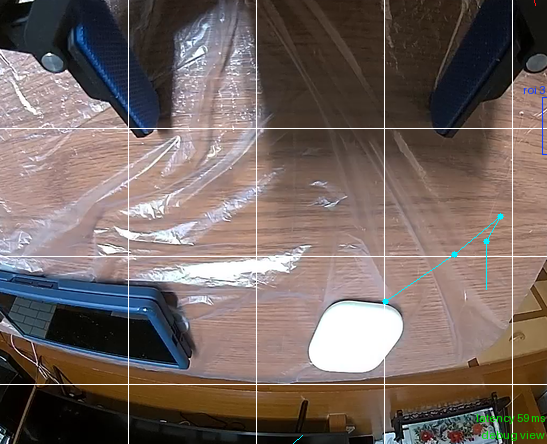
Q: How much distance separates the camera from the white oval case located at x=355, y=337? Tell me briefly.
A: 159 mm or so.
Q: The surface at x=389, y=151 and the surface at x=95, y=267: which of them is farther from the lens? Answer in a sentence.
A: The surface at x=95, y=267 is farther.
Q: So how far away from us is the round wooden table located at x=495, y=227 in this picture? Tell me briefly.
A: Depth: 131 mm.
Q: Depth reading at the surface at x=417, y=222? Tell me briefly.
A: About 133 mm.
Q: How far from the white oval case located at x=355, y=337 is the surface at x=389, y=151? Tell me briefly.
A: Close to 96 mm.
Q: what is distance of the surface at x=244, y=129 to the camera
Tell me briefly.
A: Roughly 115 mm from the viewpoint.
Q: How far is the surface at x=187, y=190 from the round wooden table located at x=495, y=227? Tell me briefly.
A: Roughly 142 mm in a straight line.
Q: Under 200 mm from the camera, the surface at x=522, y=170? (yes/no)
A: yes
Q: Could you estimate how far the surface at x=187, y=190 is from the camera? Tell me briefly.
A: Estimated at 131 mm.
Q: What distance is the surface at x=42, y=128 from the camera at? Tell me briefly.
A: 116 mm from the camera.
